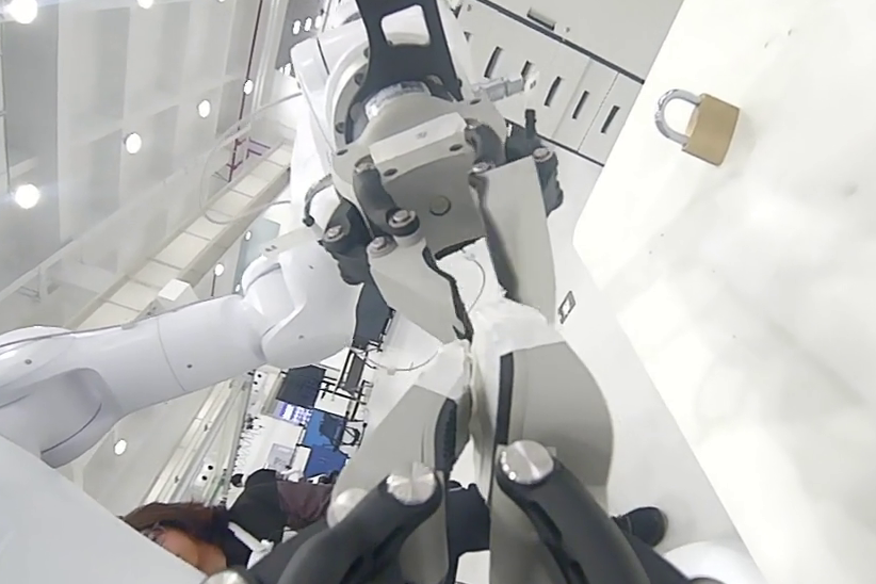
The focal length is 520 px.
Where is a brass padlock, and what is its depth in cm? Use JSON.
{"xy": [706, 140], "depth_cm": 38.1}
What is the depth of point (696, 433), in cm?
32.3
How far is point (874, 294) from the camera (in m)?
0.23
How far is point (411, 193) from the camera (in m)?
0.19
